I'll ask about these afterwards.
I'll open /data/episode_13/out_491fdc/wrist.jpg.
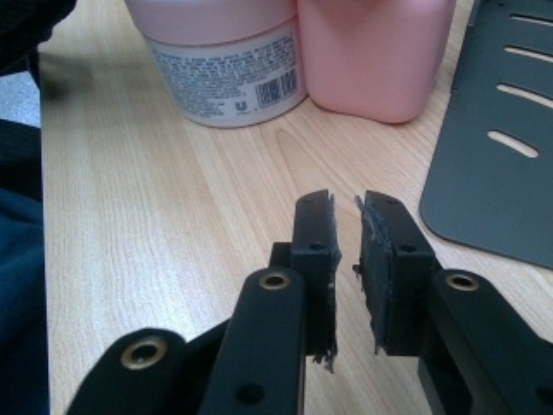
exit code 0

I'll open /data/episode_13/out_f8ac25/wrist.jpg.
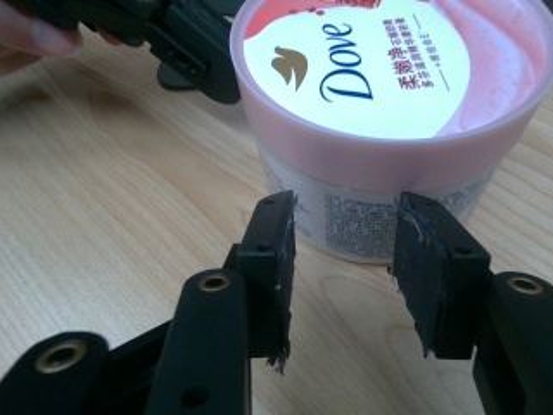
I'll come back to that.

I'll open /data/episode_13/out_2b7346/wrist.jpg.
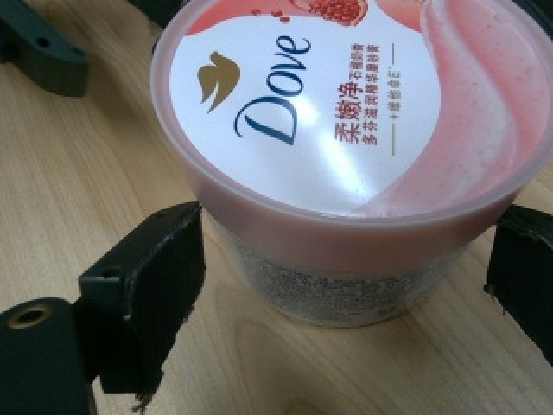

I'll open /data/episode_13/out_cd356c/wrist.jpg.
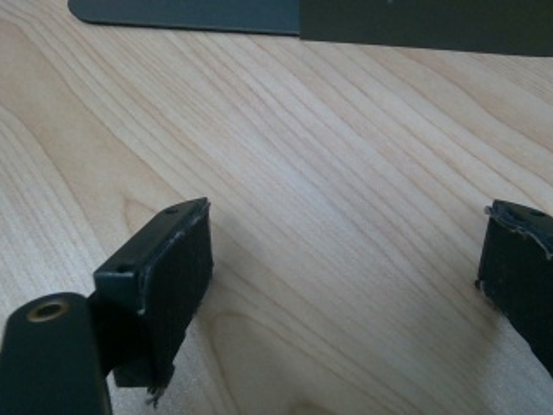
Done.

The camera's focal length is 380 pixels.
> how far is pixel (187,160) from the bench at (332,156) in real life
Roughly 0.047 m.
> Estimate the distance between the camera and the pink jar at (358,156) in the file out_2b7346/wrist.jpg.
Maybe 0.071 m.
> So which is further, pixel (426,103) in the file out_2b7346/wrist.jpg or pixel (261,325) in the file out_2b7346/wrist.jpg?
Pixel (261,325) in the file out_2b7346/wrist.jpg, I'd say.
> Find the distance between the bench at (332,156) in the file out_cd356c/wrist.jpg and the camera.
The bench at (332,156) in the file out_cd356c/wrist.jpg sits about 0.122 m away.
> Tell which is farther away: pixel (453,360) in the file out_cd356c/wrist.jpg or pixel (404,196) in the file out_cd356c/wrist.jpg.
I think pixel (404,196) in the file out_cd356c/wrist.jpg.
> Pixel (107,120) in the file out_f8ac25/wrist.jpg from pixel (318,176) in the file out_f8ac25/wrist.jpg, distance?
It comes to 0.155 m.
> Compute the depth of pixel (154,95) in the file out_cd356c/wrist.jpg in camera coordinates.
About 0.140 m from the camera.
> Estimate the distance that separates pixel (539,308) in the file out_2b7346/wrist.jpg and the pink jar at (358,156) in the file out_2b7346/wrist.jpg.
About 0.047 m, straight-line.
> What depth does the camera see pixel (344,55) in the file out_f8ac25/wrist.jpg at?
I'd say 0.104 m.
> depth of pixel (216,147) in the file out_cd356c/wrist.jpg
The camera is 0.127 m from pixel (216,147) in the file out_cd356c/wrist.jpg.
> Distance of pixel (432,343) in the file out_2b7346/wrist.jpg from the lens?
Approximately 0.118 m.
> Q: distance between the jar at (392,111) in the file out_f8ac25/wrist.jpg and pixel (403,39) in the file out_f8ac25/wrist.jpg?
The distance is about 0.029 m.
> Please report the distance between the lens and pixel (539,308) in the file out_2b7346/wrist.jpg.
I'd say 0.069 m.
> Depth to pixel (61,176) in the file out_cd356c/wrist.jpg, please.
Around 0.126 m.
